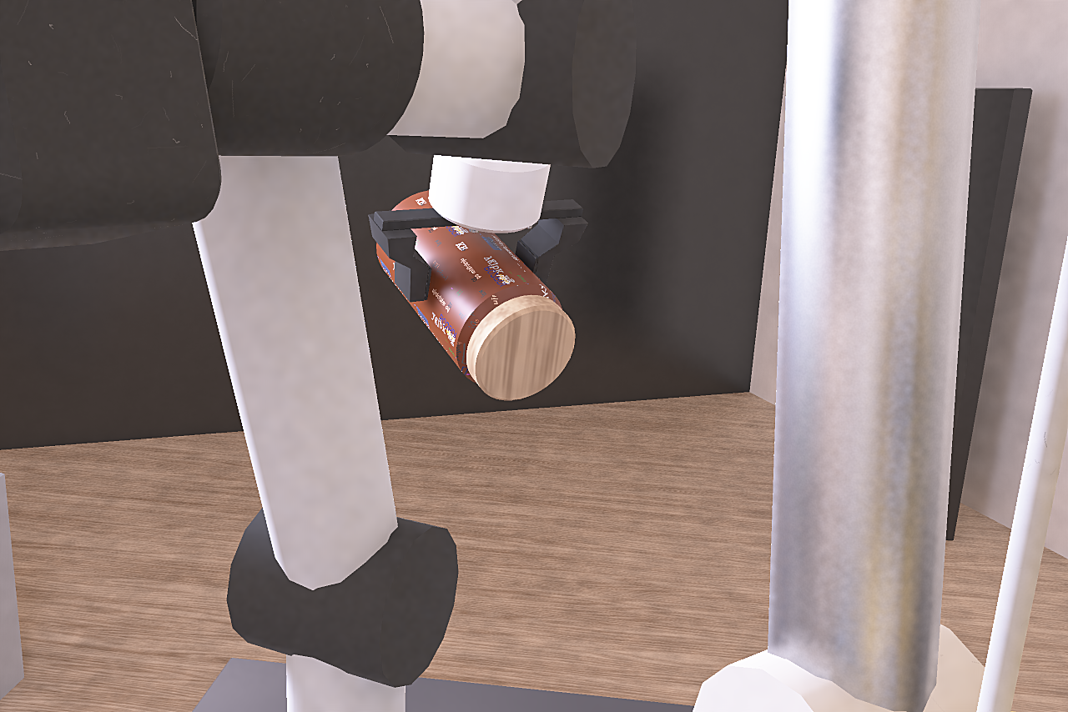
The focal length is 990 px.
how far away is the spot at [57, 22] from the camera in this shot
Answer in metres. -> 0.15 m
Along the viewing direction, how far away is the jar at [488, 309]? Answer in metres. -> 0.53 m
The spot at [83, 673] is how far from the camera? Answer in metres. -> 2.08 m
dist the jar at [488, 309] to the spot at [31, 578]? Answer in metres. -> 2.35 m
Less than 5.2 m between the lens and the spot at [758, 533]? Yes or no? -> yes
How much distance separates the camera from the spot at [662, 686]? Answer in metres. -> 2.14 m
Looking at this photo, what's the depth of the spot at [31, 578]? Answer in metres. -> 2.45 m
